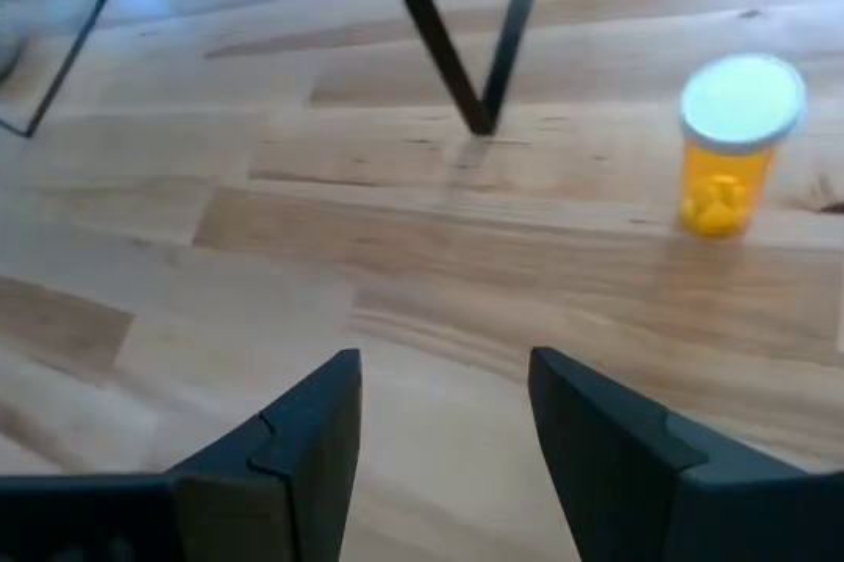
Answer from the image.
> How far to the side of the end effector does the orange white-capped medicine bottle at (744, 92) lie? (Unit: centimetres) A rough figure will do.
7 cm right.
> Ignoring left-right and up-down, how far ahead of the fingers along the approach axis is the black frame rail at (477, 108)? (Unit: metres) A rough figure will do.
0.13 m from the fingertips.
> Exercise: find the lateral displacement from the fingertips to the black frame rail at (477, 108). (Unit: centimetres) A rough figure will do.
Something like 2 cm right.
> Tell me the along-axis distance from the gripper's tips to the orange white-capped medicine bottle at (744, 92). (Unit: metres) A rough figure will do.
That'd be 0.04 m.
